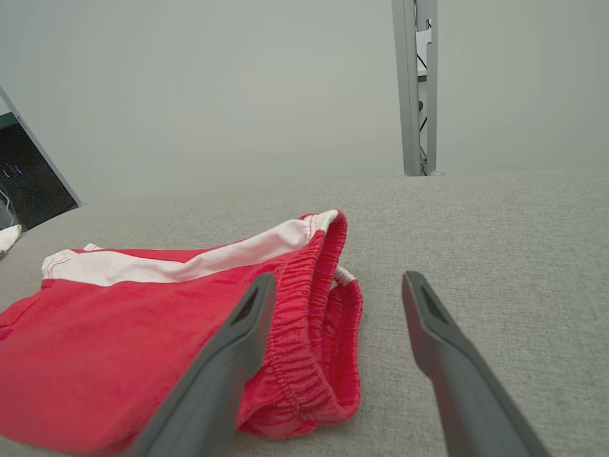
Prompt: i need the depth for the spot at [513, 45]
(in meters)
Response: 0.484 m

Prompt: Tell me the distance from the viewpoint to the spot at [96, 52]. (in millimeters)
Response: 708 mm

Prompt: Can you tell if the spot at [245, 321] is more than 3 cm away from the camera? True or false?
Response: true

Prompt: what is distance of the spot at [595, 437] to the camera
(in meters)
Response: 0.110 m

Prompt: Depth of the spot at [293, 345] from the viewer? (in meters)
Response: 0.122 m

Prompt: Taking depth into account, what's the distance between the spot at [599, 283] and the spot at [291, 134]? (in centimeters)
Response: 59.6 cm

